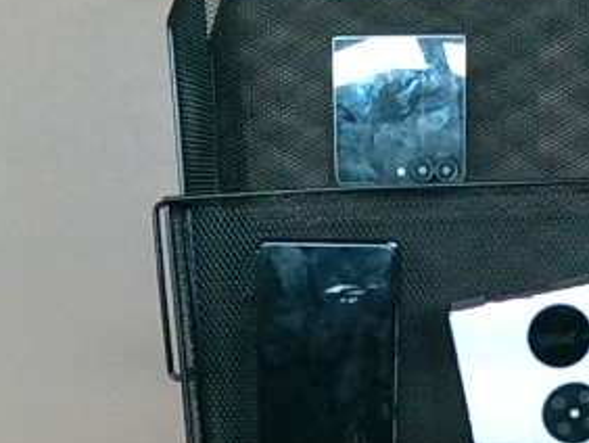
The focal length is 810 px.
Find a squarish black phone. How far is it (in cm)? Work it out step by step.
Location: (322, 293)
Edge pixels: (257, 391), (393, 391)
Size in the image = 393 - 257 = 136 px
Physical size ≈ 6.9 cm
Depth = focal length * physical size / size in the image = 810 * 6.9 / 136 = 41.1 cm
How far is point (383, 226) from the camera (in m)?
0.408
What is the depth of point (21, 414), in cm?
55.7
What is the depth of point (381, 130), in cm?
51.1
